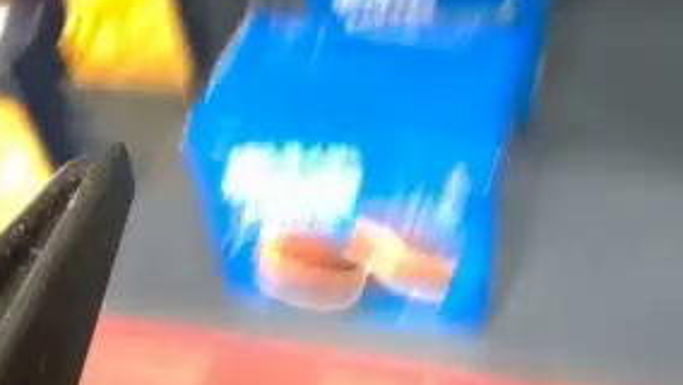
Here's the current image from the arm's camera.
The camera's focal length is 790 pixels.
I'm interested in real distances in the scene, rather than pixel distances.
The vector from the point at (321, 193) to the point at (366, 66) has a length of 0.05 m.
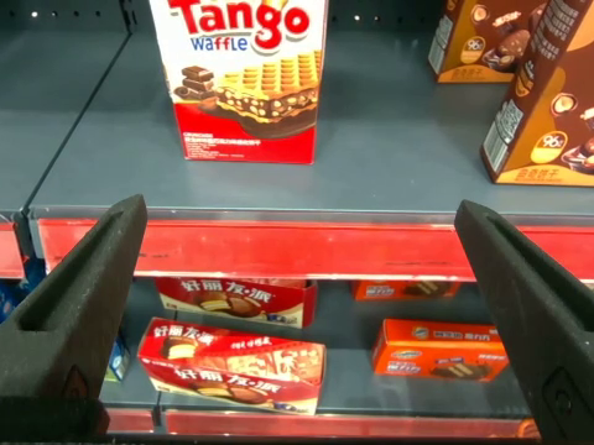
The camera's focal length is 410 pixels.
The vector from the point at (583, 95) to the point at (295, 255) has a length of 0.21 m.
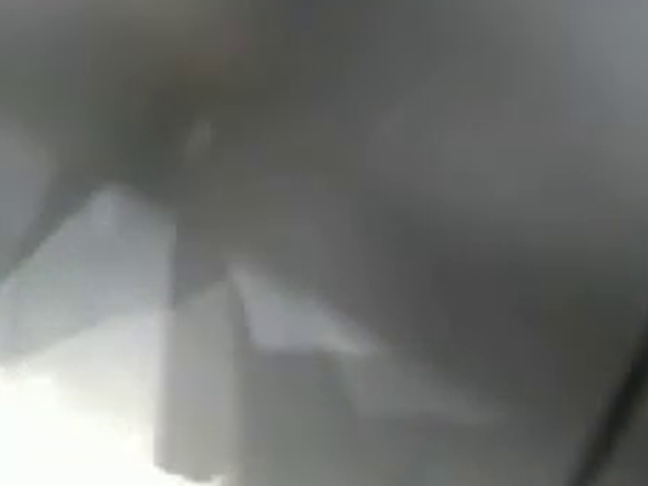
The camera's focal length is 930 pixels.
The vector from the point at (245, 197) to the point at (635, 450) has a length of 0.12 m.
